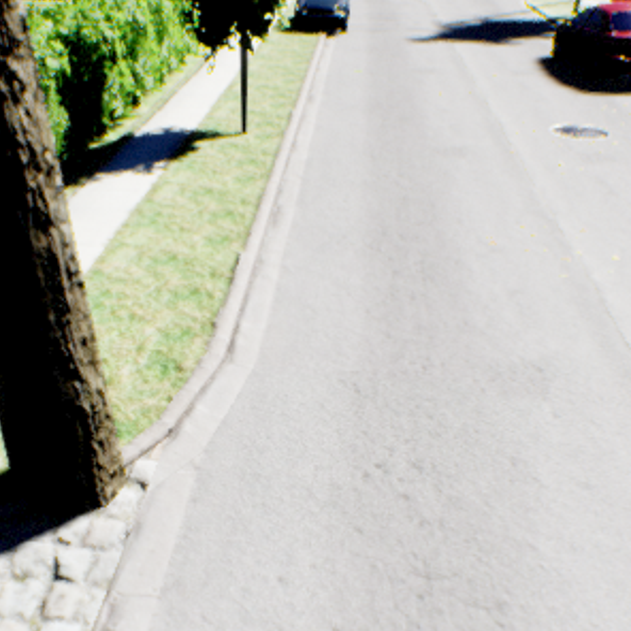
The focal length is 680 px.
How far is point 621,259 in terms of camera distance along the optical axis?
32.8 ft

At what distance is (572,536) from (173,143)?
443 inches

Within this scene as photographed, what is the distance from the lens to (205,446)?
5951 millimetres

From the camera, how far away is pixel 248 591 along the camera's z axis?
4554mm

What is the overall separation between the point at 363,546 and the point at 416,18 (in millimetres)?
30063

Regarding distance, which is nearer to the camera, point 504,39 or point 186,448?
point 186,448

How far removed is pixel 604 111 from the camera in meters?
17.5

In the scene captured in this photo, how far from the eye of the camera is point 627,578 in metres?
4.90

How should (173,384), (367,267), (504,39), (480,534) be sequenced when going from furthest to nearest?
1. (504,39)
2. (367,267)
3. (173,384)
4. (480,534)

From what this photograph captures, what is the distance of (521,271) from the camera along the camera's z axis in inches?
375

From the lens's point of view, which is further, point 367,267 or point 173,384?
point 367,267

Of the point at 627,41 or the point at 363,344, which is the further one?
the point at 627,41

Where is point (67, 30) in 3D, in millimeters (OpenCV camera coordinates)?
(-4568, -5047, 13017)

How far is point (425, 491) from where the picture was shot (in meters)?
5.60

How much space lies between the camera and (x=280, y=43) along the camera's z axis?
24.8 metres

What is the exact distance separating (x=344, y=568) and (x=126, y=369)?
3.23 metres

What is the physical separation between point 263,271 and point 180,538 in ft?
16.1

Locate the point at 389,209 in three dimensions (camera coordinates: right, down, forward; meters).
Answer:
(1.11, -1.58, 11.44)

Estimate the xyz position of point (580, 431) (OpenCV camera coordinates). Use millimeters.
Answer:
(2426, 1116, 6458)

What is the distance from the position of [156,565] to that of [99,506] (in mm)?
796

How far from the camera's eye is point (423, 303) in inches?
339

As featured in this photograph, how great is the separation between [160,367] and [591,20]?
18.5m

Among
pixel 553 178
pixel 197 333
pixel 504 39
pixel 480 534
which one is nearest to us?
pixel 480 534
